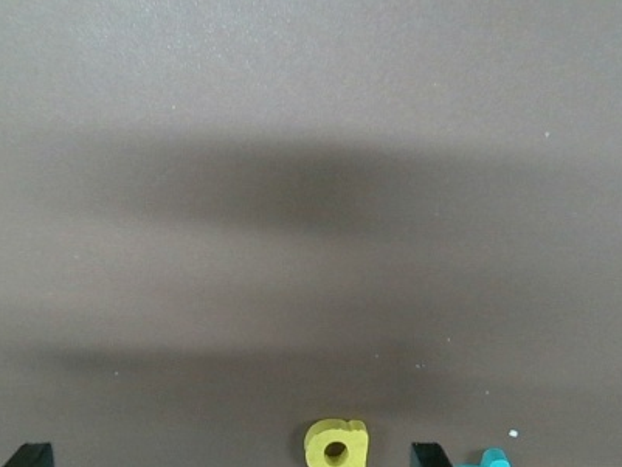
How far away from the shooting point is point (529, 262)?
23.9 cm

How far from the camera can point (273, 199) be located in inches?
8.82

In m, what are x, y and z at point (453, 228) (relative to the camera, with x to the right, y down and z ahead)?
(0.054, -0.002, 0.233)

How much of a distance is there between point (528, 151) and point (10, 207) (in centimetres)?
19.4

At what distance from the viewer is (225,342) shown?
23.7 cm

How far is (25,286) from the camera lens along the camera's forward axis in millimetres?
225

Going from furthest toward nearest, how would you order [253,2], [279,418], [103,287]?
[279,418] → [103,287] → [253,2]

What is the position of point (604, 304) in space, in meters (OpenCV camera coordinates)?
(0.116, 0.028, 0.246)

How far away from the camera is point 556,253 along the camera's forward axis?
0.782 ft

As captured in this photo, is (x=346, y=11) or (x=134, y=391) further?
(x=134, y=391)

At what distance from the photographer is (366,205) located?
228 mm

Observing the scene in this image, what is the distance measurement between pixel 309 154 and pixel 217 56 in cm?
4.8

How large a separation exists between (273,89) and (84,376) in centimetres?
13.6

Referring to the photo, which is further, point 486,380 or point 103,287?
point 486,380

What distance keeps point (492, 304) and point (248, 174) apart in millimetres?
109

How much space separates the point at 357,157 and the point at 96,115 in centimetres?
9.6

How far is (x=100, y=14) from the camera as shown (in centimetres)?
20.3

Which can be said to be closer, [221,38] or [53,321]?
[221,38]

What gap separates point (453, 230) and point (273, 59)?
0.304ft

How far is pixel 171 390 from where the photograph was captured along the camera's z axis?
24.1cm

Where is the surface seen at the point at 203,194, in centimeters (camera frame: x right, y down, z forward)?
(-4.0, -1.4, 22.2)

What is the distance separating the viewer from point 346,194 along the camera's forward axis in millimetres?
226

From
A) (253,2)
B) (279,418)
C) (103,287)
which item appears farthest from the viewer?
(279,418)
